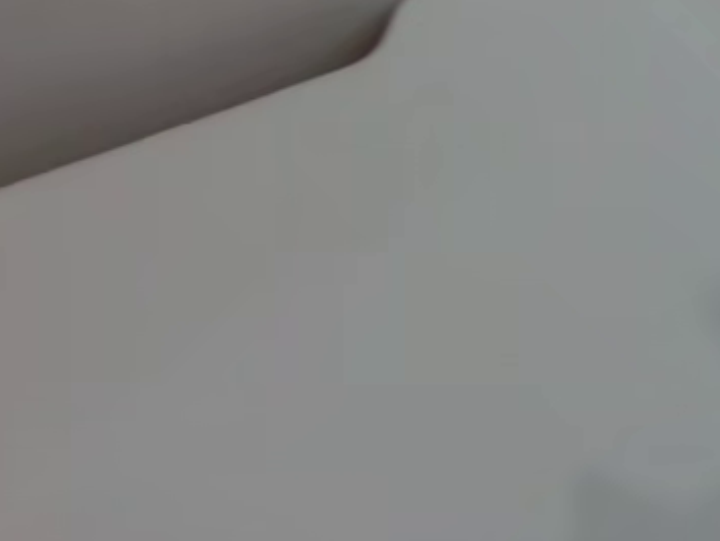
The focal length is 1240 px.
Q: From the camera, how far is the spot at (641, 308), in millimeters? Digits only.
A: 405
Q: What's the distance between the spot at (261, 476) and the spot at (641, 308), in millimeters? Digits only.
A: 150
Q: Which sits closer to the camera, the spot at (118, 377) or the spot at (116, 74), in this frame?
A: spot at (118, 377)
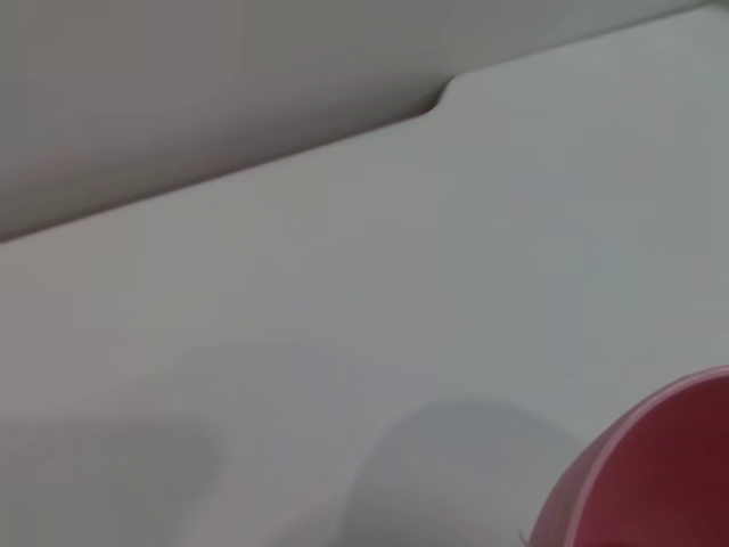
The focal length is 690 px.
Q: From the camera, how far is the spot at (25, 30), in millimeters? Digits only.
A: 272
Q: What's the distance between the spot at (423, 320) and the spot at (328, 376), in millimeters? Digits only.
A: 62
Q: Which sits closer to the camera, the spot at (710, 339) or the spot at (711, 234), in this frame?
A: spot at (710, 339)
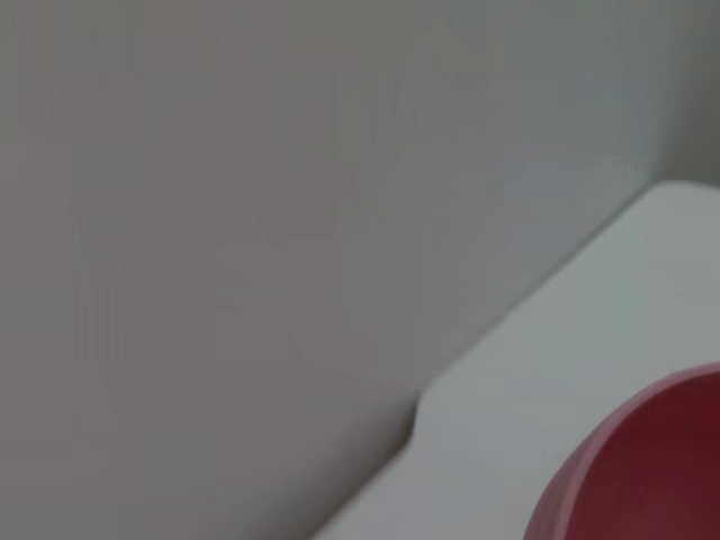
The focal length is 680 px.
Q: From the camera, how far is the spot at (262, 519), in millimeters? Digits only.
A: 390
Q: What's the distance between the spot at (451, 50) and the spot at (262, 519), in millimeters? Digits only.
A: 287
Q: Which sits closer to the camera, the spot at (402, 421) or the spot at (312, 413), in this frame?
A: spot at (312, 413)
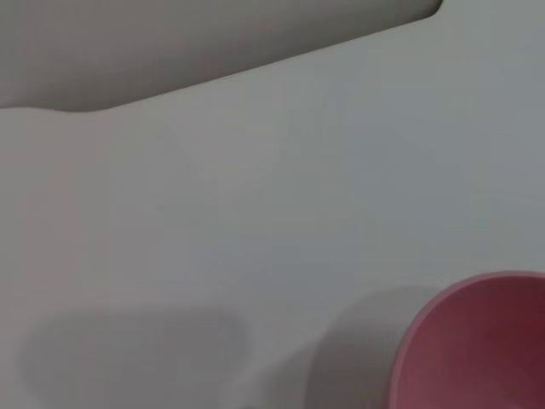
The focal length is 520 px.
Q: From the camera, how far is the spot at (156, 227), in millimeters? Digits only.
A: 296
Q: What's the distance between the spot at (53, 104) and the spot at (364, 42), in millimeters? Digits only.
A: 244
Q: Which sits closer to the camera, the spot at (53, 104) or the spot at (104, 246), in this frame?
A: spot at (104, 246)
